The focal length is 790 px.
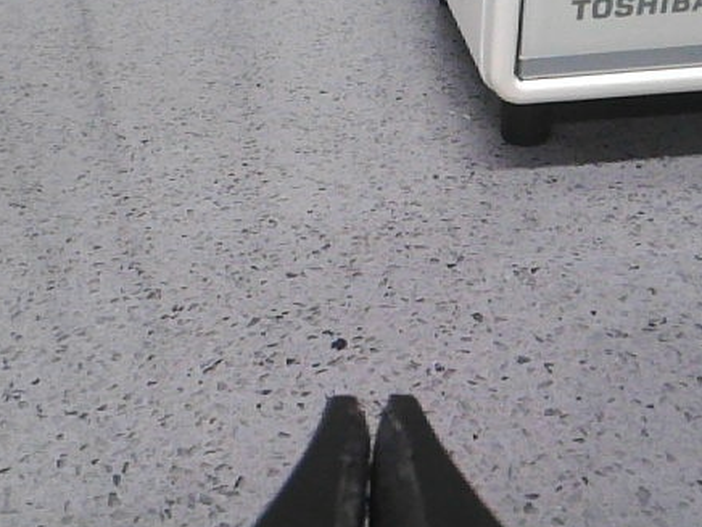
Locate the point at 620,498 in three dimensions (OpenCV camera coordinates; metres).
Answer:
(0.054, 0.047, 0.160)

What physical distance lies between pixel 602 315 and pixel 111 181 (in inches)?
6.64

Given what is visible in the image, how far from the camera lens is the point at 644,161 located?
0.259 m

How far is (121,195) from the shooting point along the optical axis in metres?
0.267

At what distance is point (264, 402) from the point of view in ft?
0.617

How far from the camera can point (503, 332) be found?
20.0 centimetres

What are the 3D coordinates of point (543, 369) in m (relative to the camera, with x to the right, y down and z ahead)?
(0.046, 0.025, 0.189)

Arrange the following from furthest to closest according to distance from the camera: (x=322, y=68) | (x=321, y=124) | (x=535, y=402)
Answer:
(x=322, y=68) → (x=321, y=124) → (x=535, y=402)

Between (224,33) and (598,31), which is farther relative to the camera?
(224,33)

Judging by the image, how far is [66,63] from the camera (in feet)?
1.194

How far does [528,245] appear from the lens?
0.747 ft

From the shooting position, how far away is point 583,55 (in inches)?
9.12

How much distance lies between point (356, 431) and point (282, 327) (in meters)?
0.111

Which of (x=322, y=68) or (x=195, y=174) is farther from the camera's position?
(x=322, y=68)

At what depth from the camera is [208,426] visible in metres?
0.184

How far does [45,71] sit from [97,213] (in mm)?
131

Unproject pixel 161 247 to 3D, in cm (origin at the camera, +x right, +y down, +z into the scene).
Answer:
(-5.7, -0.5, 24.1)

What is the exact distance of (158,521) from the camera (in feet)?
0.543

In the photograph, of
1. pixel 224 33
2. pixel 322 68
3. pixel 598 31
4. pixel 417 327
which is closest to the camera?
pixel 417 327

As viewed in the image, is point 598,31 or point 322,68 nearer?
point 598,31

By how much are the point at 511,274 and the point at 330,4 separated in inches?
9.50

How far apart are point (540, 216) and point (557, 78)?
42mm

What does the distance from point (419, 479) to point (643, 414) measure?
10.5cm
